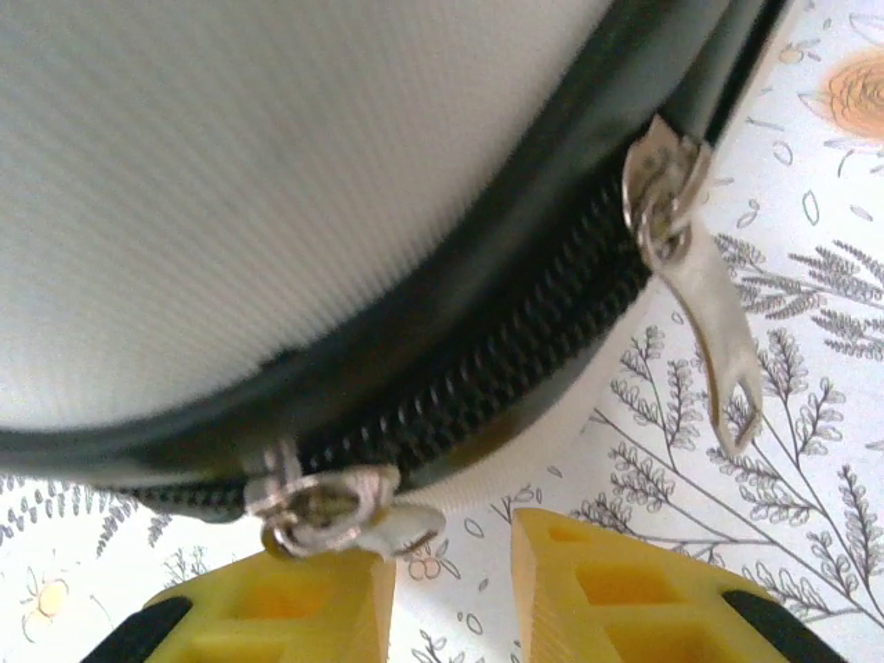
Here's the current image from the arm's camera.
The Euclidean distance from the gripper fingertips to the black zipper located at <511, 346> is 4.5 cm.
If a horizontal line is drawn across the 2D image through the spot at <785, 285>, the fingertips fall below it.
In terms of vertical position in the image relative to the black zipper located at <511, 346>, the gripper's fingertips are further down.
